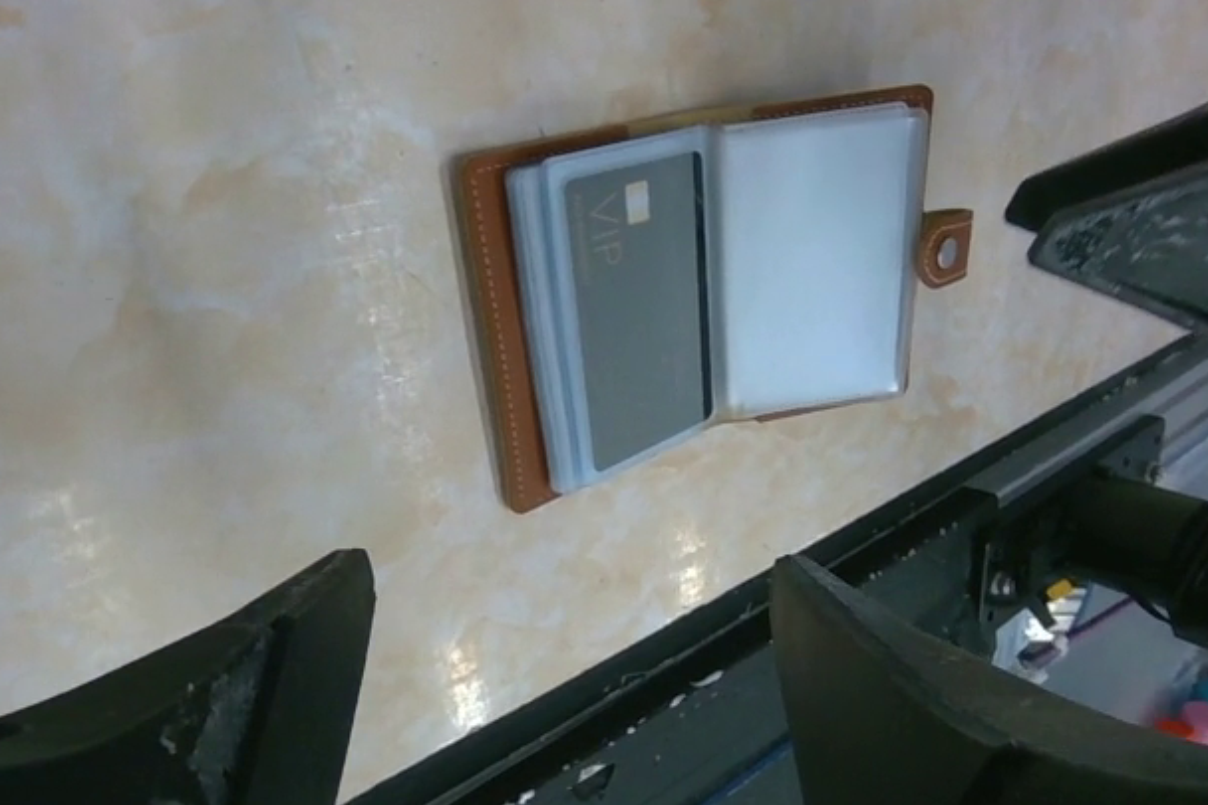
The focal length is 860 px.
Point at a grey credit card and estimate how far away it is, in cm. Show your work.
Location: (634, 207)
Endpoints: (631, 165), (658, 441)
Size in the image = √((658 - 631)² + (441 - 165)²) = 277 px
Physical size ≈ 8.4 cm
Depth = focal length · physical size / size in the image = 860 · 8.4 / 277 = 26.1 cm
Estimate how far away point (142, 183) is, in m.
0.180
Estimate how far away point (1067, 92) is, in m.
0.378
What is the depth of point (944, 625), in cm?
45.2
